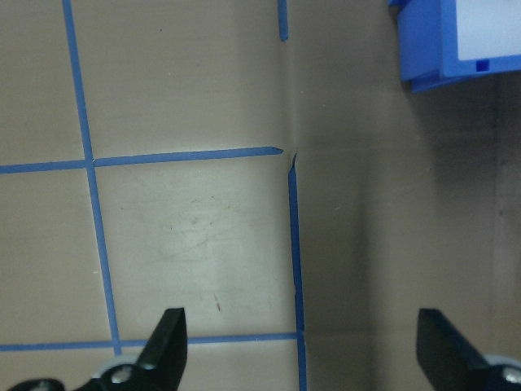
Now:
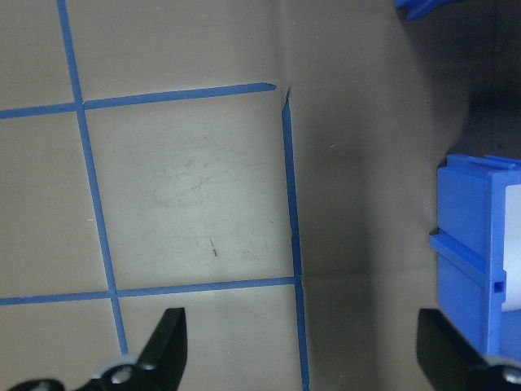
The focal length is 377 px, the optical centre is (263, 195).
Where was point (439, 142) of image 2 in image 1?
[440, 208]
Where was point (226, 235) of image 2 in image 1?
[230, 290]
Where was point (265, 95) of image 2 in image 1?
[272, 158]
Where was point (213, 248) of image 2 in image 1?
[217, 302]
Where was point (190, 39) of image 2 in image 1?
[201, 103]
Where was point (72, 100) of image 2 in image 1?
[83, 158]
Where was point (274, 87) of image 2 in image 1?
[281, 151]
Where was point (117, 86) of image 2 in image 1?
[128, 145]
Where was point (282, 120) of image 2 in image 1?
[288, 182]
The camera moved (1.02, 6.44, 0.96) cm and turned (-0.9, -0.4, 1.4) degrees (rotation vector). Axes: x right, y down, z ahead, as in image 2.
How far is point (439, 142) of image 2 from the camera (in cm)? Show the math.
In image 1: (440, 208)
Lens distortion: small
Without the rotation = (440, 208) rotated by (0.9, 0.4, -1.4) degrees = (443, 198)
Shift in y = 198 − 142 = 56 px
Pixels from centre = 198 − 195 = 3 px
Depth = (focal length × move down − pixels from centre × move ahead) ÷ shift = (377 × 6.44 − 3 × 0.96) ÷ 56 = (2427.88 − 2.88) ÷ 56 = 2425 ÷ 56 = 43.3 cm
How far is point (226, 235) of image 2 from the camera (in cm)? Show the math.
In image 1: (230, 290)
Lens distortion: small
Without the rotation = (230, 290) rotated by (0.9, 0.4, -1.4) degrees = (235, 284)
Shift in y = 284 − 235 = 49 px
Pixels from centre = 284 − 195 = 89 px
Depth = (focal length × move down − pixels from centre × move ahead) ÷ shift = (377 × 6.44 − 89 × 0.96) ÷ 49 = (2427.88 − 85.44) ÷ 49 = 2342.44 ÷ 49 = 47.8 cm
